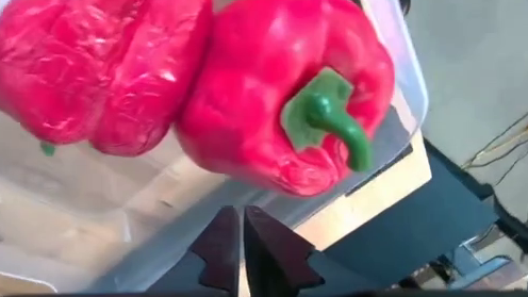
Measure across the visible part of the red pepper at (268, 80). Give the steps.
Actual size ≈ 6.7 cm
Endpoints: (206, 60), (383, 117)
Size in the image = sqrt((383 - 206)^2 + (117 - 60)^2) = 186 px
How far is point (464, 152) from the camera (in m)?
2.009
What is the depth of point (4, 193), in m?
0.195
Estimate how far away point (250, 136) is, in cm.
11.0
